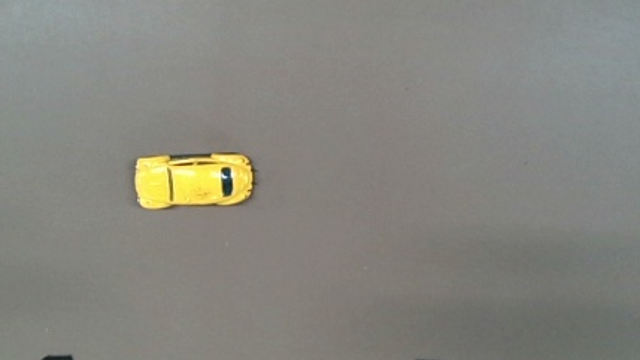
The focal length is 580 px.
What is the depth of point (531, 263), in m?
0.533
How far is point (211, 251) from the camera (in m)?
0.544
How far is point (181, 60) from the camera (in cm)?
52.4
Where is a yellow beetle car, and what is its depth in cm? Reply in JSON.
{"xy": [218, 178], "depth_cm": 50.3}
